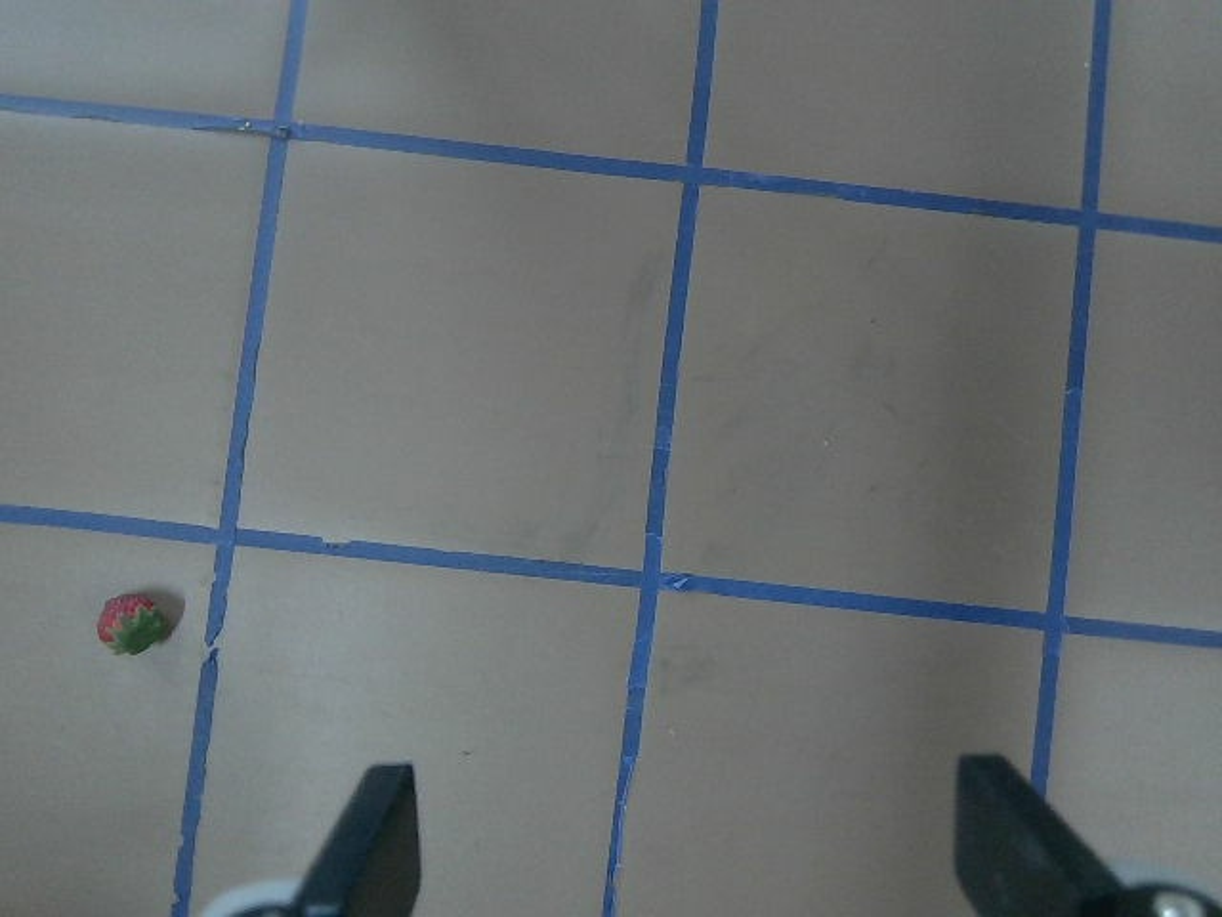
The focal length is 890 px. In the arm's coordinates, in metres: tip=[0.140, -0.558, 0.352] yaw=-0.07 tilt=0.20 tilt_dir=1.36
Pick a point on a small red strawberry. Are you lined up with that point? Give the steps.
Small red strawberry: at (134, 621)
Spot straight below the gripper: (626, 620)
Offset right in the picture ≈ -0.267 m
Offset up in the picture ≈ 0.007 m
Picture right, in the arm's axes = (cos(yaw), sin(yaw)) = (cos(-0.07), sin(-0.07)) = (0.998, -0.070)
Picture up, in the arm's axes = (-sin(yaw), cos(yaw)) = (0.070, 0.998)
Move = offset right × picture right + offset up × picture up = -0.267 × (0.998, -0.070) + 0.007 × (0.070, 0.998) = (-0.266, 0.026) m
Target = tip + move = (0.140, -0.558) + (-0.266, 0.026) = (-0.126, -0.532) m
Length of the move = √((-0.266)² + 0.026²) = 0.267 m
Lined up (within 0.02 m)? 0.267 ≥ 0.02, so no
